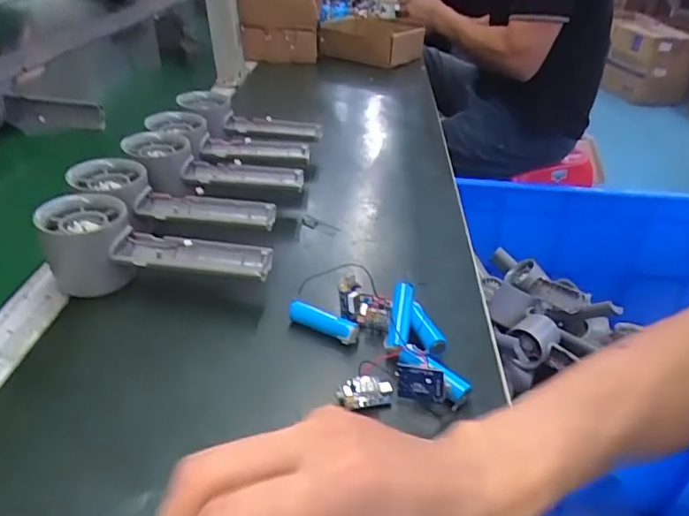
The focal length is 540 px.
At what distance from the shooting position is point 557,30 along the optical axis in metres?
1.051

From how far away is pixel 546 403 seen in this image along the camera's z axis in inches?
10.66

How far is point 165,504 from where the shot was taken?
0.177 meters

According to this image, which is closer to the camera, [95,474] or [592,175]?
[95,474]

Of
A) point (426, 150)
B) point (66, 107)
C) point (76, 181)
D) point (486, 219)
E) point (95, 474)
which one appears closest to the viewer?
point (95, 474)

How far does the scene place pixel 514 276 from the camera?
79.3 centimetres

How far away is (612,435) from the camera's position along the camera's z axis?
0.830 feet

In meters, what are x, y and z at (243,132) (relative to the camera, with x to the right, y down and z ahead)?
(-0.109, -0.137, 0.599)

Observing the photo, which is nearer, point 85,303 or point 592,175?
point 85,303

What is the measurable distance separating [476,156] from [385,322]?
969mm

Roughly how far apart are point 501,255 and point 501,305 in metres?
0.141

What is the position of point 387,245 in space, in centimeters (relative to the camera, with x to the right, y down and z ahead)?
(3.8, -1.1, 46.7)

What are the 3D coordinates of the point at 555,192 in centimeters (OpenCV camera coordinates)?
(33.0, -10.3, 81.3)

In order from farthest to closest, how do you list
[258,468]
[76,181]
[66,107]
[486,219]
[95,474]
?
[486,219] → [66,107] → [76,181] → [95,474] → [258,468]

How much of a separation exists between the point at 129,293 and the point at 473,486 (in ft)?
0.923

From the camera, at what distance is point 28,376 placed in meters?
0.342

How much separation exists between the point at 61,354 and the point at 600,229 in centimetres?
79.7

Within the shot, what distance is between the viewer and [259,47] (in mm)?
955

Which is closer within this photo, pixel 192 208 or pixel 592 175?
pixel 192 208

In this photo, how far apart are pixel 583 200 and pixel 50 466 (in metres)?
0.781

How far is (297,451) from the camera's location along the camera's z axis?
0.607 ft

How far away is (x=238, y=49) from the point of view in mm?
814

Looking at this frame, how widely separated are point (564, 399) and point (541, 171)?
113.5cm
